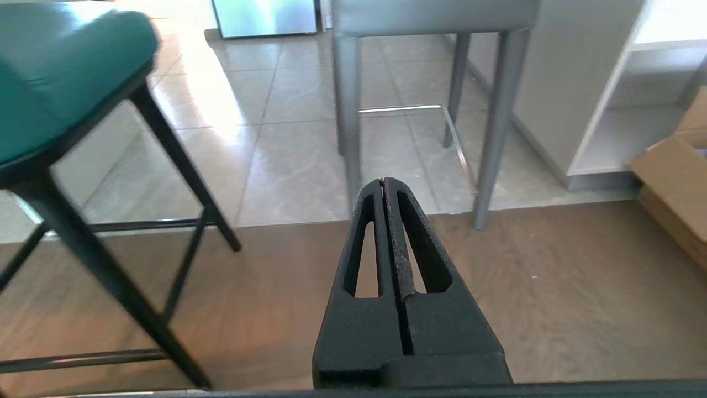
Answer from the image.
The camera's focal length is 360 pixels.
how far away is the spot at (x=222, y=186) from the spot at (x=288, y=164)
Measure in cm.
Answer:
23.9cm
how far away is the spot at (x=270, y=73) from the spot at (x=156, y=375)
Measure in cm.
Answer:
157.7cm
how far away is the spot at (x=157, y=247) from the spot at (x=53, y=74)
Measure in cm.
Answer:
72.0cm
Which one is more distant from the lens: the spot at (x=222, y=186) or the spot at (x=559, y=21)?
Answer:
the spot at (x=222, y=186)
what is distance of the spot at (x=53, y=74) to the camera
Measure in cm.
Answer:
39.2cm
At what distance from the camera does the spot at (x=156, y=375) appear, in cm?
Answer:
74.5cm
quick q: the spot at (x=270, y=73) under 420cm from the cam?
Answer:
yes
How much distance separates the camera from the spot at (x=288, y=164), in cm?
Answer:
129.7cm
